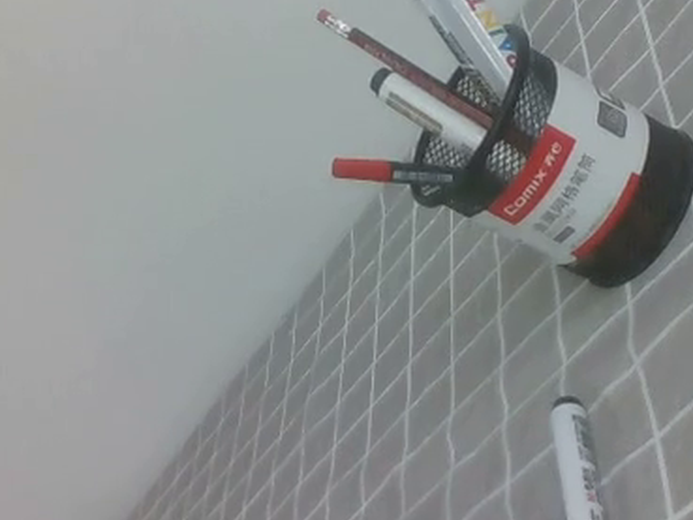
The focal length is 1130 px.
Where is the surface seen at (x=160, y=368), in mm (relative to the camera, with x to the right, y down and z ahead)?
(-170, 100, 1051)

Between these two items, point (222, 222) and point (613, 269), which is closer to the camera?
point (613, 269)

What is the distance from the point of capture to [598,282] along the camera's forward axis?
529mm

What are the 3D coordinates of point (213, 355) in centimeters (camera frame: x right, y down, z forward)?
(-12.1, 8.7, 104.0)

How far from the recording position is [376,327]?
2.628 ft

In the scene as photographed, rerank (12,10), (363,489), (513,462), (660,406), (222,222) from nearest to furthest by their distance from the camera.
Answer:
(660,406), (513,462), (363,489), (12,10), (222,222)

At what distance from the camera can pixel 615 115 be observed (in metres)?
0.50

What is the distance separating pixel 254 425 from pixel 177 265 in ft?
0.49

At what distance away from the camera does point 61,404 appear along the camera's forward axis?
108.1 cm

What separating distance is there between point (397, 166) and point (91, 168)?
0.46 metres

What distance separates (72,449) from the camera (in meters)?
1.12

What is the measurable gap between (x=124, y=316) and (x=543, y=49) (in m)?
0.46

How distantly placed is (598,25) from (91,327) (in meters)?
0.55

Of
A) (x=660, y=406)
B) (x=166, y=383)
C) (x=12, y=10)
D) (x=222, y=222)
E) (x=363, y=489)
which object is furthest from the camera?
(x=166, y=383)

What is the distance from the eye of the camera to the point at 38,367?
41.30 inches

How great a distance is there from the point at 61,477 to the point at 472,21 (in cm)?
79.8

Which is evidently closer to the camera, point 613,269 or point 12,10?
point 613,269

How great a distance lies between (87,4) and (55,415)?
1.444 feet

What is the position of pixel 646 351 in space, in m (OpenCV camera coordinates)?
(0.128, 0.039, 0.481)

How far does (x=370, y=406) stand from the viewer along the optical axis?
74.3 cm

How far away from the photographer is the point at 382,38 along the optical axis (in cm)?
82.4

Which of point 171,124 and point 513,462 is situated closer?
point 513,462

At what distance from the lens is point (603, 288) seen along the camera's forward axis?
53.5 centimetres
